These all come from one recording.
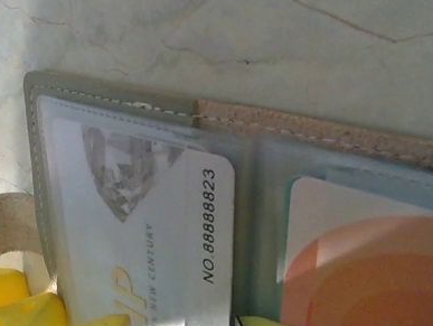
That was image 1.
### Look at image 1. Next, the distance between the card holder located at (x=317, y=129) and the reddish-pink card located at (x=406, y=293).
About 3.2 cm apart.

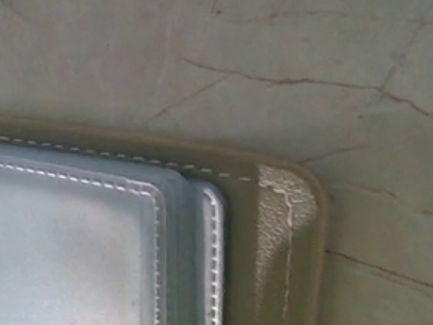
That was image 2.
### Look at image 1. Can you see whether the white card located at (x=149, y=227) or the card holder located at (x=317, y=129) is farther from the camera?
The white card is more distant.

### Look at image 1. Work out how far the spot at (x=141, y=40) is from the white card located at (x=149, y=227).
4.4 cm or so.

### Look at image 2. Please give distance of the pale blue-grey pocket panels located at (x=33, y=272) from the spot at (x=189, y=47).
It's about 4.9 cm.

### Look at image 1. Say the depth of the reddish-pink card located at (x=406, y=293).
Roughly 7.6 cm from the viewpoint.

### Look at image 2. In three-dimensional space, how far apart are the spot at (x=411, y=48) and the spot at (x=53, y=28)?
Roughly 5.4 cm in a straight line.

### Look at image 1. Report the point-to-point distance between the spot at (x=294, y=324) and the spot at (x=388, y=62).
That's roughly 5.3 cm.

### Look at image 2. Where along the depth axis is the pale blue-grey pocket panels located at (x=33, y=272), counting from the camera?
It's roughly 10.1 cm from the lens.

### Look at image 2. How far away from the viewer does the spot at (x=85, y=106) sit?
About 9.6 cm.

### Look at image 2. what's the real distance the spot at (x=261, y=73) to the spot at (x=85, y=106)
Just about 3.1 cm.

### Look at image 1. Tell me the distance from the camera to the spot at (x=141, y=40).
9.5 cm, roughly.

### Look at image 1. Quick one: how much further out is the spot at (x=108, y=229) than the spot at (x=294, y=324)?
Around 2.5 cm deeper.

